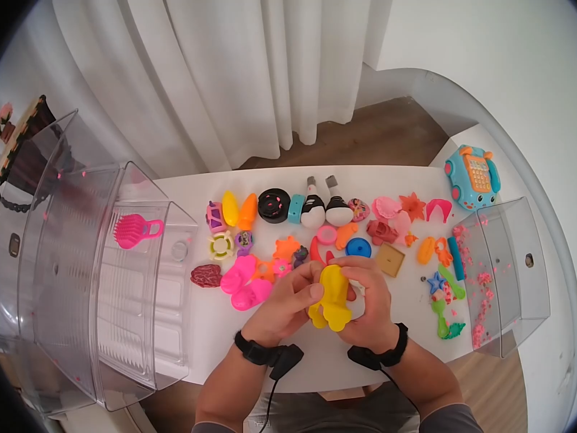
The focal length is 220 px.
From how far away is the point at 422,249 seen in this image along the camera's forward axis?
1.277ft

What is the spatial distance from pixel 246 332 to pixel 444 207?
0.470 meters

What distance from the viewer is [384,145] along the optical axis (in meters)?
1.300

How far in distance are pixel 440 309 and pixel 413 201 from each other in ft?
0.808

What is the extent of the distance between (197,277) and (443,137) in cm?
175.0

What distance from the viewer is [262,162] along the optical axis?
1196mm

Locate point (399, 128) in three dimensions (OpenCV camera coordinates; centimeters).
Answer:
(76.6, -61.7, 131.6)

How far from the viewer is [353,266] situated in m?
0.271

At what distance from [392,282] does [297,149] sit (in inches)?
42.77

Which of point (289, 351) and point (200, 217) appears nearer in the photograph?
point (289, 351)

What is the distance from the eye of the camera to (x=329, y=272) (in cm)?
27.5

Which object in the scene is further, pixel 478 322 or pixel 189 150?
pixel 189 150

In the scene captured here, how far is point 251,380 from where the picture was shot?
0.278 m

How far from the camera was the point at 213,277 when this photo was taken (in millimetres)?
406

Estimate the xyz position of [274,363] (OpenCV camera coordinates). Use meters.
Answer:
(-0.026, 0.232, 0.297)

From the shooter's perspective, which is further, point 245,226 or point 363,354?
point 245,226

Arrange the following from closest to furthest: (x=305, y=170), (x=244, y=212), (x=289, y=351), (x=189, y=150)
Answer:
1. (x=289, y=351)
2. (x=244, y=212)
3. (x=305, y=170)
4. (x=189, y=150)

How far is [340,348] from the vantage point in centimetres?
32.3

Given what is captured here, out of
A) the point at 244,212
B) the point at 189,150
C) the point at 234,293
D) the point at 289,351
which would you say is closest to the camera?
the point at 289,351

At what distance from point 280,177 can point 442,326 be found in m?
0.482

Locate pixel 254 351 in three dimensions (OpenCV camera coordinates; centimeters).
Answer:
(-5.5, 20.3, 28.7)

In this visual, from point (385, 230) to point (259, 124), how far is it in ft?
1.988

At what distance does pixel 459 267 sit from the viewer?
372mm
